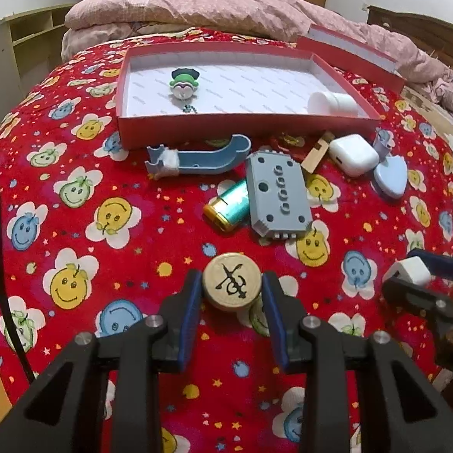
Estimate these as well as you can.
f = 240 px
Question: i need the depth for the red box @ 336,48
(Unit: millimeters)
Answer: 394

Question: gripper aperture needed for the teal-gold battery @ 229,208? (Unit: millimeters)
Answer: 30

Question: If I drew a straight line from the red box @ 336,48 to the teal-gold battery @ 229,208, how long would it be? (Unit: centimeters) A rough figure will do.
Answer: 51

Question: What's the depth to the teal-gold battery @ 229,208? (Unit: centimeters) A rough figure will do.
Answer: 15

